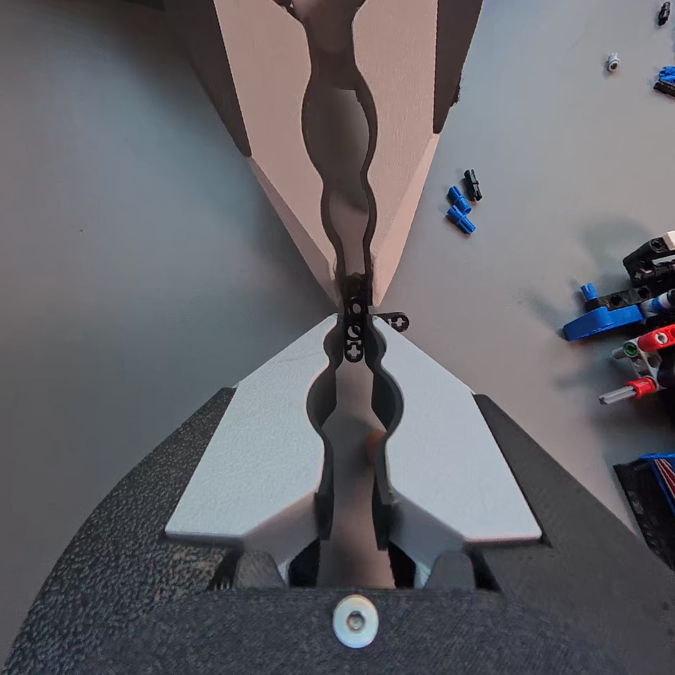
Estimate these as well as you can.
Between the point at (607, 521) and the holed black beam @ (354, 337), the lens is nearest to the point at (607, 521).
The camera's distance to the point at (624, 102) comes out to 8.9 inches.
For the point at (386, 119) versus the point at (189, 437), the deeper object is the point at (386, 119).
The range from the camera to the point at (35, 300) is 6.4 inches.
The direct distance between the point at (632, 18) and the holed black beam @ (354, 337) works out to 11.8 inches.
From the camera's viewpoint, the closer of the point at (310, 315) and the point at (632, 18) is the point at (310, 315).
